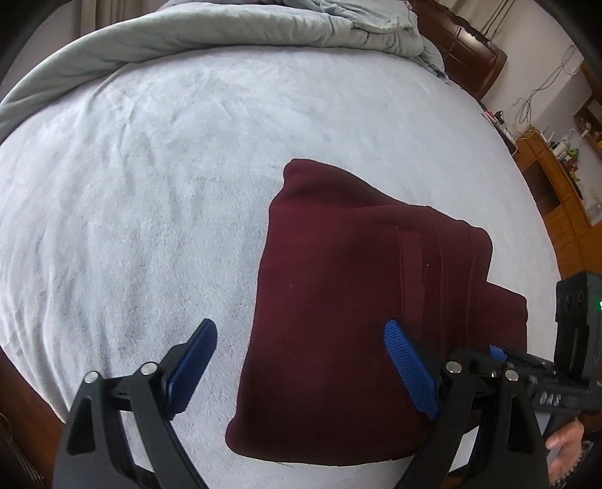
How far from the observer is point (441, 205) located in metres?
0.30

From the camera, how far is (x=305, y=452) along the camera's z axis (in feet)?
0.32

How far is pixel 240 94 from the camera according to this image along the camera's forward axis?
0.27m

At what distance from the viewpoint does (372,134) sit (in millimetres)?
322

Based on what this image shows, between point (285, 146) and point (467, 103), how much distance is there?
130.3 cm

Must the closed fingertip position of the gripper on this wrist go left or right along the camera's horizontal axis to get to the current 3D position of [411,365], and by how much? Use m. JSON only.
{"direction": "right", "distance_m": 0.049}

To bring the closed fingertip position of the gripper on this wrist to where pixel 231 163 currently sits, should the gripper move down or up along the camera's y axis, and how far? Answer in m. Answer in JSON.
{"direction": "up", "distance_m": 0.127}

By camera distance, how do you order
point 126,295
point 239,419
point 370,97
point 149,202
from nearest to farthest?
point 239,419 < point 126,295 < point 149,202 < point 370,97

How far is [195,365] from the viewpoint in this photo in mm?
87

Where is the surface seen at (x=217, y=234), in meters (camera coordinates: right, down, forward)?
(-0.065, -0.017, 0.178)

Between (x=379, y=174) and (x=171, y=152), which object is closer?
(x=171, y=152)

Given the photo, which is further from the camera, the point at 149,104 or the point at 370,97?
the point at 370,97

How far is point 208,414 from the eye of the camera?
0.395 ft

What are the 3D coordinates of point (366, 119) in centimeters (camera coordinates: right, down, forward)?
(11.9, -24.0, 34.2)

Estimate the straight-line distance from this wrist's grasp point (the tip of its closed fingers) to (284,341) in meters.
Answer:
0.02

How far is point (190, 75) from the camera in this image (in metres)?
0.27

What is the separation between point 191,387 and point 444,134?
682 mm

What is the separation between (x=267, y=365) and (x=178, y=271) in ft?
0.31

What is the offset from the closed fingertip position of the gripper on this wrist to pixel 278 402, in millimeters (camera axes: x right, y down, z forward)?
(-11, 50, -16)

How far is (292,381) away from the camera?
12.2 cm

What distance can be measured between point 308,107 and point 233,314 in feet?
1.03

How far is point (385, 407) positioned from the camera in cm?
11.2

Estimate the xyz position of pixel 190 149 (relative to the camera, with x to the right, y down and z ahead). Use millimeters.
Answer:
(-114, -112, 206)

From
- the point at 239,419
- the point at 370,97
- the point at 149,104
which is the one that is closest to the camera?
the point at 239,419

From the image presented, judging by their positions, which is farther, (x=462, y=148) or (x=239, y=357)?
(x=462, y=148)

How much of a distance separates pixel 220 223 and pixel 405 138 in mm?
369

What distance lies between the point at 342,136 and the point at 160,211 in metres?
0.25
